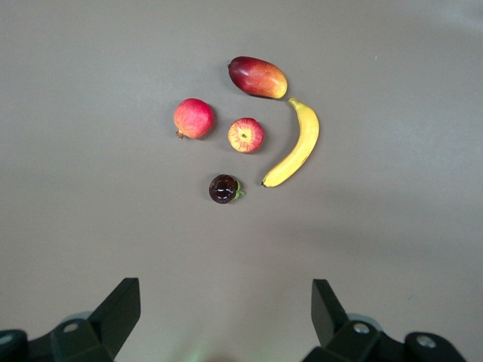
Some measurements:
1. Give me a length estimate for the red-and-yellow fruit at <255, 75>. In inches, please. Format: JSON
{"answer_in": 4.6}
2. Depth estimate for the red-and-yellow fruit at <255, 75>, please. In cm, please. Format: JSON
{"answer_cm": 55.5}
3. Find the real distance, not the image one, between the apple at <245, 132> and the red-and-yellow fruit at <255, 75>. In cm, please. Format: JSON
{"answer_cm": 10.8}
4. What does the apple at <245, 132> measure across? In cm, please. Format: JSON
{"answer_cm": 6.7}
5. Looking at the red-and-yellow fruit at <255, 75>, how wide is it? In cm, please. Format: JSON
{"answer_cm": 6.4}
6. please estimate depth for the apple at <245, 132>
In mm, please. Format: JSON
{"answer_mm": 565}
